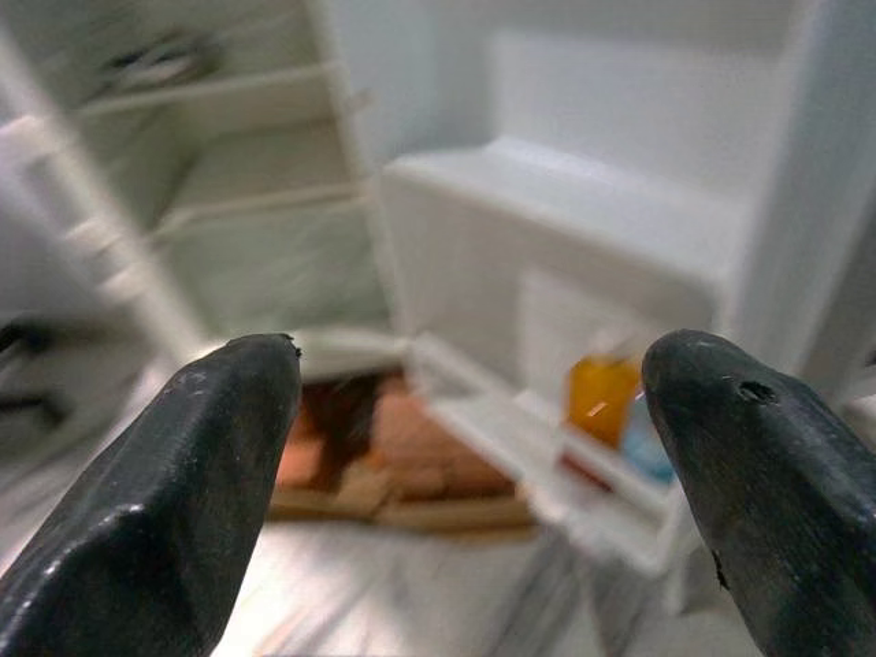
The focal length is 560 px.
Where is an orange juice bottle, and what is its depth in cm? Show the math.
Pixel: (604, 379)
Edges: (586, 432), (613, 350)
Size in pixels = √((613 − 586)² + (432 − 350)²) = 86 px
Real size ≈ 8.0 cm
Distance = focal length × real size / size in pixels = 560 × 8.0 / 86 = 52.1 cm
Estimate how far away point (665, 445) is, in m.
0.095
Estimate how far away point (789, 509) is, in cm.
6.3
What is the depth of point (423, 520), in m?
0.890
